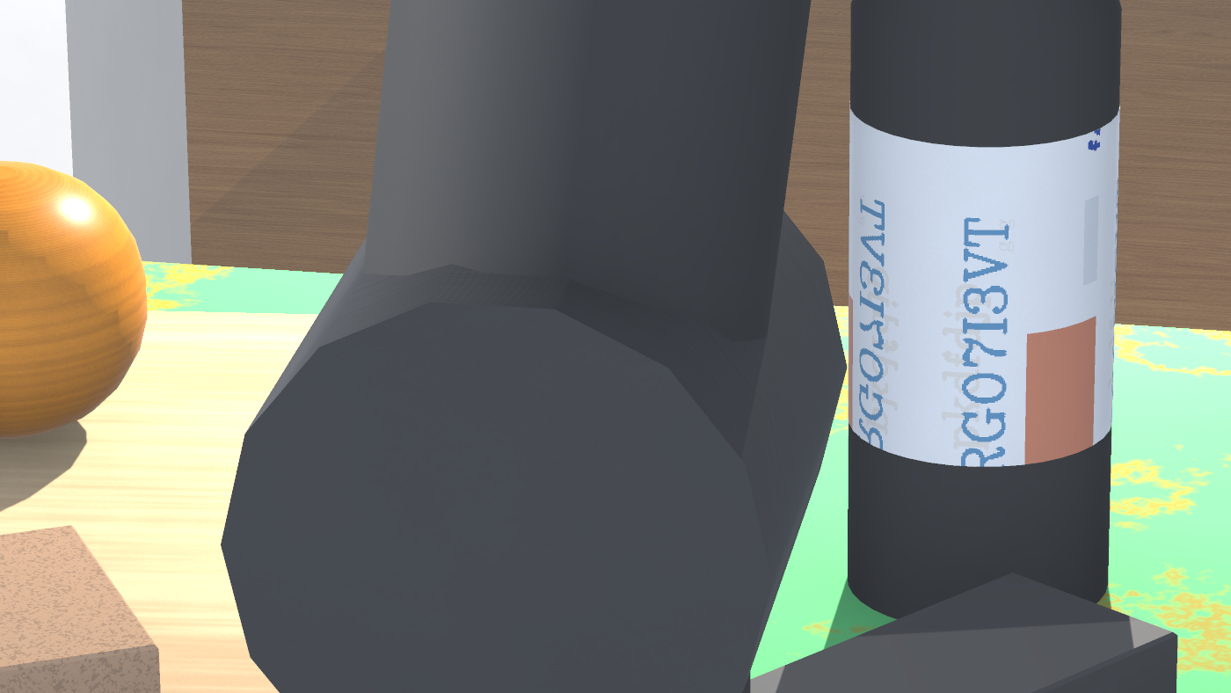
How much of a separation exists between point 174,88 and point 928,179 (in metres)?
2.143

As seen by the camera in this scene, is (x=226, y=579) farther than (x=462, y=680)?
Yes

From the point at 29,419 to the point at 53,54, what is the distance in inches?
70.49

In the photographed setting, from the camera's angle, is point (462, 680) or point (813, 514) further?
point (813, 514)

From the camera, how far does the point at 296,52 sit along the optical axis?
4.033 metres

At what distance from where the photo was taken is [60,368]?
1.344 meters

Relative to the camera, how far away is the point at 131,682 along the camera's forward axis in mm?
1195

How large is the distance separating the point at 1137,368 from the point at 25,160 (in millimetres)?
1803

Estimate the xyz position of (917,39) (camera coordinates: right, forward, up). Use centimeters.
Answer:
(6.6, 121.4, 6.7)

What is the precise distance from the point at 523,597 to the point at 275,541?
0.045m

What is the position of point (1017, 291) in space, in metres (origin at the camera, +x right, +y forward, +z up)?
(0.089, 1.229, 0.012)

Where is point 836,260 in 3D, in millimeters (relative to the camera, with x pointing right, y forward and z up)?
(143, 3603, 55)

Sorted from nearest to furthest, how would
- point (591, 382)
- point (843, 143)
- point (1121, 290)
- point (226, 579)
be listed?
point (591, 382) < point (226, 579) < point (1121, 290) < point (843, 143)

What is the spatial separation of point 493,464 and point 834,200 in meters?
2.747

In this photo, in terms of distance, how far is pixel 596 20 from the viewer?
95.9 cm

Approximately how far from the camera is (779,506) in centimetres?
98.8

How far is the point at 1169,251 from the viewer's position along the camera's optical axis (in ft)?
11.858

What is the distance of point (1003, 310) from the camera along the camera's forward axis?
1.230 metres

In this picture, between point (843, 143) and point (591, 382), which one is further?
point (843, 143)

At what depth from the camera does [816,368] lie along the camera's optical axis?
104.1 centimetres

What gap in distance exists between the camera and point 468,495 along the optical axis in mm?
977

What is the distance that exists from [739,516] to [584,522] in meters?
0.027

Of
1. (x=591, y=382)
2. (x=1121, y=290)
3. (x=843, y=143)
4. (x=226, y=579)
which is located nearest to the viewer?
(x=591, y=382)
